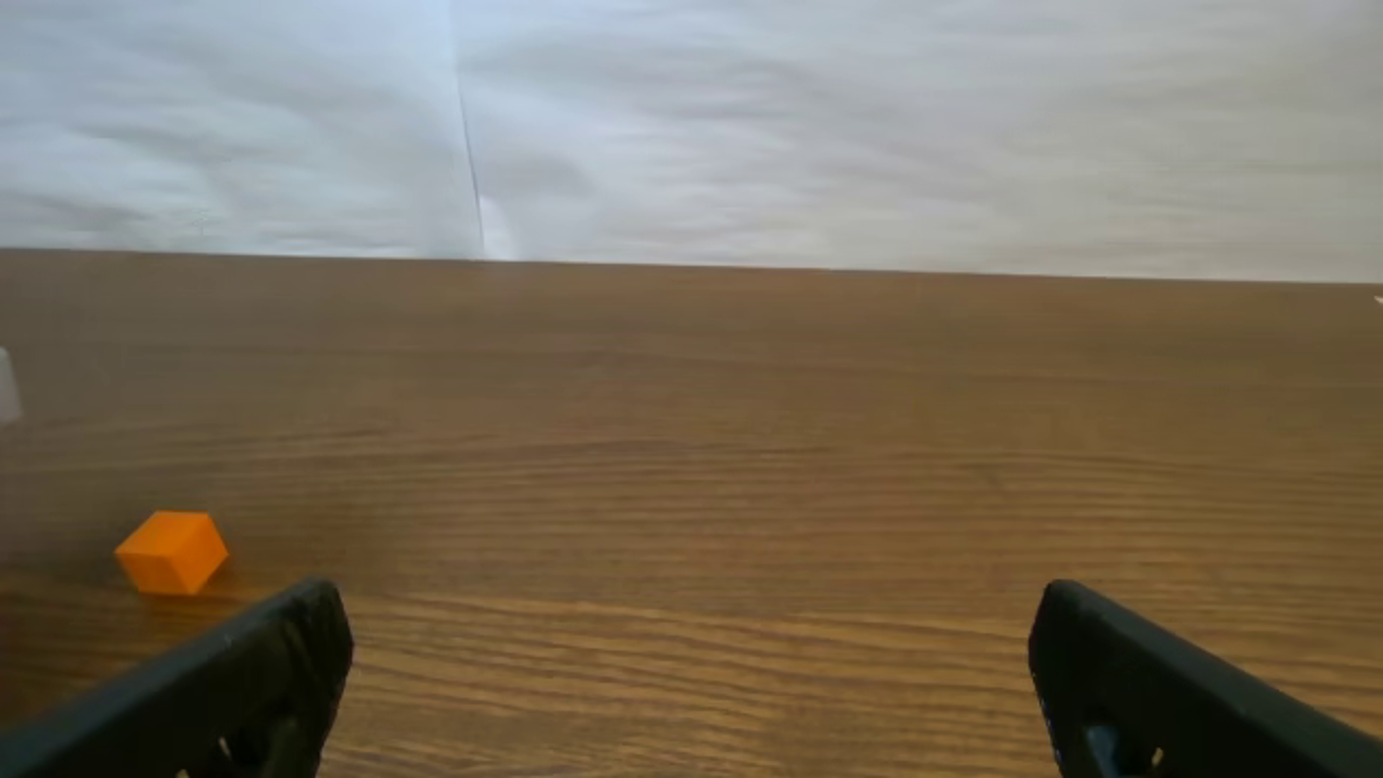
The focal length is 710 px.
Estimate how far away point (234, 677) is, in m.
0.078
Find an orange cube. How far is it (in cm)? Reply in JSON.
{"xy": [169, 554], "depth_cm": 30.5}
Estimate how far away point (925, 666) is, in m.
0.286
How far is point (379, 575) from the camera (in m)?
0.327
